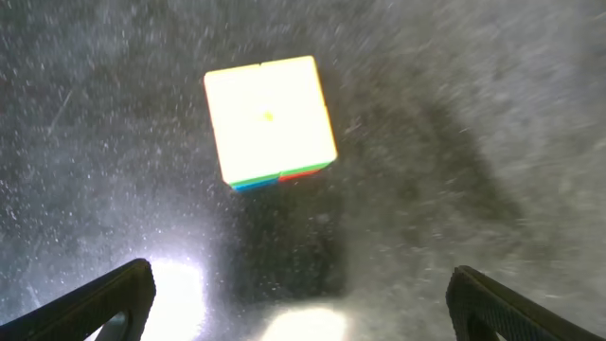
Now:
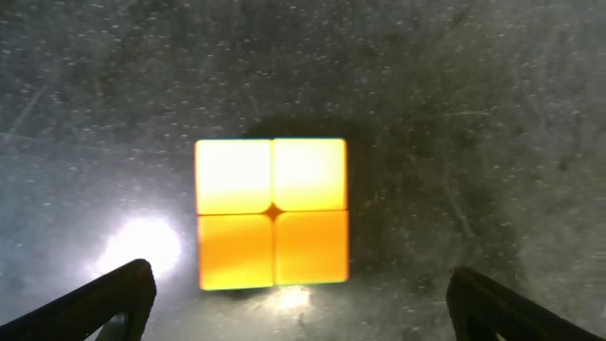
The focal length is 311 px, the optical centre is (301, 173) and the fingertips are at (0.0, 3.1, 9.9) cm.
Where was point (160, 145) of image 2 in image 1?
[172, 115]
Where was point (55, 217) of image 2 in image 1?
[96, 187]
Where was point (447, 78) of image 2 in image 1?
[387, 27]
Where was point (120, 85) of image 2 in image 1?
[134, 75]
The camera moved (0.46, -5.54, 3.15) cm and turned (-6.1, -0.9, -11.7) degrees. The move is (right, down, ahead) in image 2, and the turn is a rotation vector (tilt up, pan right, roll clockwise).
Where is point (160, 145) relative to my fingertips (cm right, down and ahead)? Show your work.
In image 1: (172, 115)
Lens distortion: small
Without the rotation = (172, 115) rotated by (6.1, 0.9, 11.7) degrees = (192, 55)
Shift in y = 55 − 145 = -90 px
Pixels from centre = 55 − 173 = -118 px
Depth = (focal length × move down − pixels from centre × move ahead) ÷ shift = (311 × (-5.54) − (-118) × 3.15) ÷ (-90) = (-1722.94 − (-371.7)) ÷ (-90) = -1351.24 ÷ (-90) = 15.0 cm
Right of the camera = (x − centre x) × depth ÷ focal length = (160 − 301) × 15.0 ÷ 311 = -6.8 cm
Down from the camera = (y − centre y) × depth ÷ focal length = (145 − 173) × 15.0 ÷ 311 = -1.4 cm
From the fingertips = (right, down, depth) − fingertips = (-6.8, -1.4, 15.0) − (0.0, 3.1, 9.9) = (-6.8, -4.5, 5.1) cm
Would closing now pinch that exact spot? no
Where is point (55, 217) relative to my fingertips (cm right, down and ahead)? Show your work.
In image 1: (96, 187)
Lens distortion: small
Without the rotation = (96, 187) rotated by (6.1, 0.9, 11.7) degrees = (106, 113)
Shift in y = 113 − 217 = -104 px
Pixels from centre = 113 − 173 = -60 px
Depth = (focal length × move down − pixels from centre × move ahead) ÷ shift = (311 × (-5.54) − (-60) × 3.15) ÷ (-104) = (-1722.94 − (-189)) ÷ (-104) = -1533.94 ÷ (-104) = 14.7 cm
Right of the camera ≈ -11.8 cm
Down from the camera ≈ 2.1 cm
From the fingertips = (right, down, depth) − fingertips = (-11.8, 2.1, 14.7) − (0.0, 3.1, 9.9) = (-11.8, -1.0, 4.8) cm
Would closing now pinch that exact spot? no
